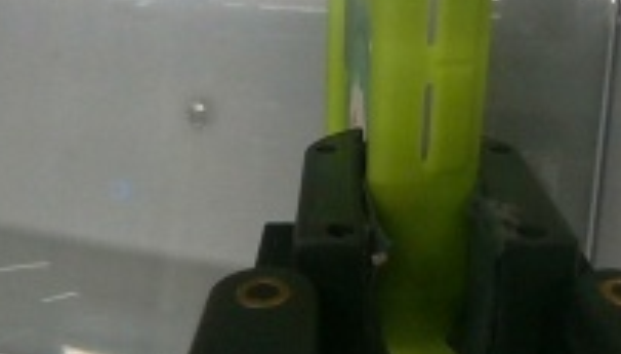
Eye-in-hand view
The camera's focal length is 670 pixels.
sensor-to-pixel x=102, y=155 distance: 20.9 cm.
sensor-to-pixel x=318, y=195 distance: 8.7 cm.
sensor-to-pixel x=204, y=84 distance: 20.1 cm.
